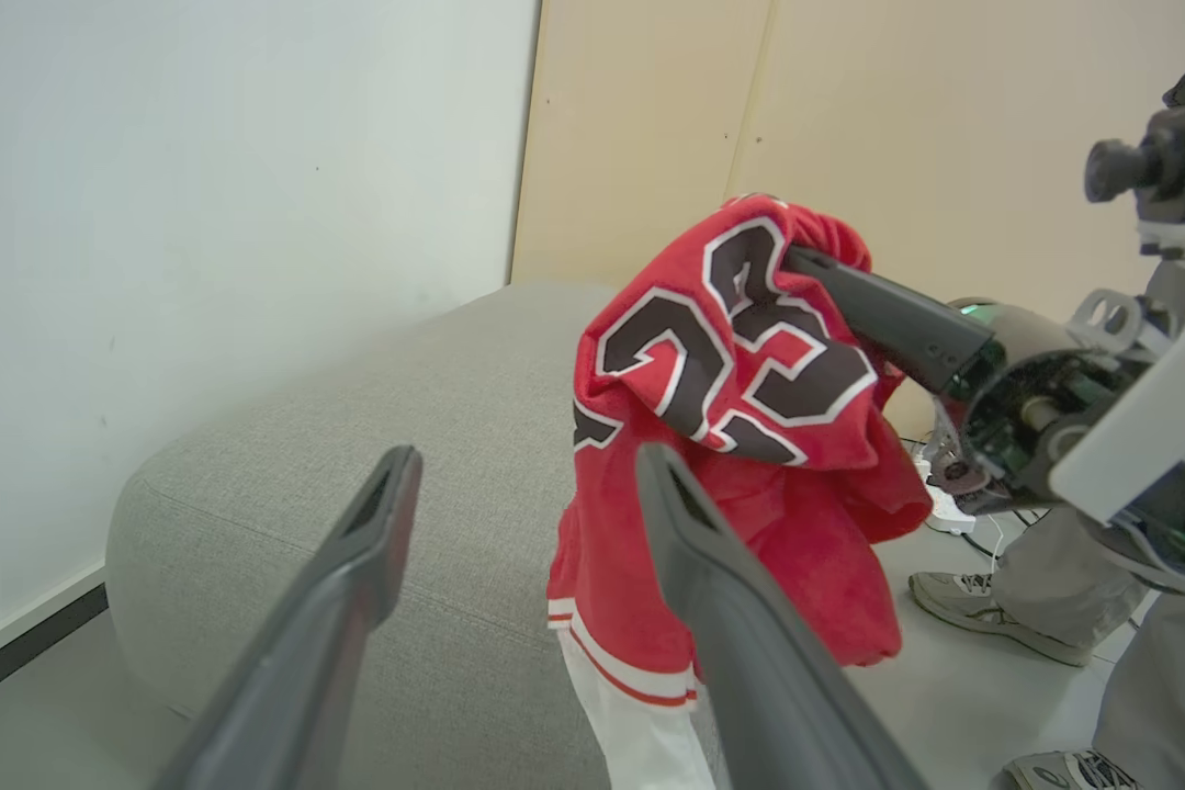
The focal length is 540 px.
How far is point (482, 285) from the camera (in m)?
1.581
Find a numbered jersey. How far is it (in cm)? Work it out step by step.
Position in the image: (726, 371)
Edges: (574, 433), (916, 476)
Size in the image = sqrt((916 - 574)^2 + (476 - 433)^2) = 345 px
True size ≈ 11.8 cm
Depth = focal length * true size / size in the image = 540 * 11.8 / 345 = 18.5 cm
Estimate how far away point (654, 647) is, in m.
0.194
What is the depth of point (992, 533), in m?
1.068
